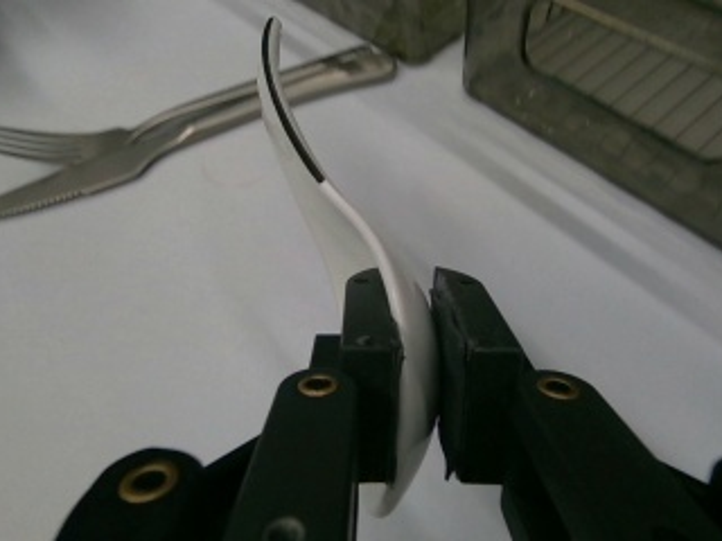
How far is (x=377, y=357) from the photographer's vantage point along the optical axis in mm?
72

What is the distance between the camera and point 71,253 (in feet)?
0.720

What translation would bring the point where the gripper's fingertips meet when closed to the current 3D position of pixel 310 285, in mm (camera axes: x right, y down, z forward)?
(-28, -1, 79)

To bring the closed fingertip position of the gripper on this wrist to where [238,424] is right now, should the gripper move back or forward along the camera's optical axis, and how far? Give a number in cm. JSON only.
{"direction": "forward", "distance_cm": 5.5}

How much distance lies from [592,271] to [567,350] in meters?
0.032

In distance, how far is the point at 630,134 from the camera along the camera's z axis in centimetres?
17.7

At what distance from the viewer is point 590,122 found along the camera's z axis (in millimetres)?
188

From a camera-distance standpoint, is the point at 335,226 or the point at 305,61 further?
the point at 305,61

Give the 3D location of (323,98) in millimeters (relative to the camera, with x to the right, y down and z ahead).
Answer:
(-19, -87, 246)

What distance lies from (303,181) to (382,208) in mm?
92

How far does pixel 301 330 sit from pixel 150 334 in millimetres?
61

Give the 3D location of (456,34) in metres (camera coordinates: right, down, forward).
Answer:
(0.050, -0.122, 0.253)

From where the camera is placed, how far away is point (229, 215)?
216mm

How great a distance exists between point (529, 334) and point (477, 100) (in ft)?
0.386

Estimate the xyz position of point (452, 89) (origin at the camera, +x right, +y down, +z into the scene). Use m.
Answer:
(0.044, -0.087, 0.235)

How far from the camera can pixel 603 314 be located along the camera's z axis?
0.546 ft

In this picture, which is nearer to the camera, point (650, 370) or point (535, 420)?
point (535, 420)

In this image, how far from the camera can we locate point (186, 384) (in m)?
0.179

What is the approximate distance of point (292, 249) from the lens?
202 millimetres

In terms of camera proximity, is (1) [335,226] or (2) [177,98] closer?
(1) [335,226]

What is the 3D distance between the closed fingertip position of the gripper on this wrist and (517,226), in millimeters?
96

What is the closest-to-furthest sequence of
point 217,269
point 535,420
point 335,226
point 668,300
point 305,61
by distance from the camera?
point 535,420
point 335,226
point 668,300
point 217,269
point 305,61

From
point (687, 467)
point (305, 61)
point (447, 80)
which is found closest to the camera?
point (687, 467)

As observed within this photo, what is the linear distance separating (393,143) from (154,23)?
0.627ft

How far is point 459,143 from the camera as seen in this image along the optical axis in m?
0.217

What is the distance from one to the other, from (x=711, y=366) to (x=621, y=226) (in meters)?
0.058

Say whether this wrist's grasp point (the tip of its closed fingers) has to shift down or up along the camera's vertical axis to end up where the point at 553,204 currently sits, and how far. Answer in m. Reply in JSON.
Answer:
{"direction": "up", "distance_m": 0.033}
